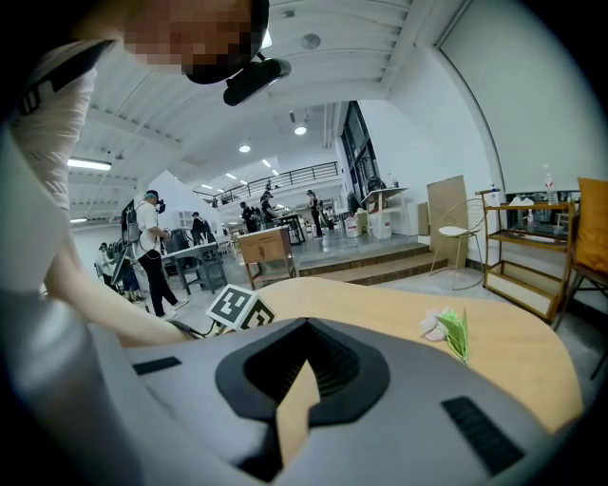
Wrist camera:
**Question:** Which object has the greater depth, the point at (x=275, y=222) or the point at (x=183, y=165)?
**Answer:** the point at (x=183, y=165)

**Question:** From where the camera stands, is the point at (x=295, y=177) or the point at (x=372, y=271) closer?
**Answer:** the point at (x=372, y=271)

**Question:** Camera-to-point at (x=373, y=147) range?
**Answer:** 2.76 meters

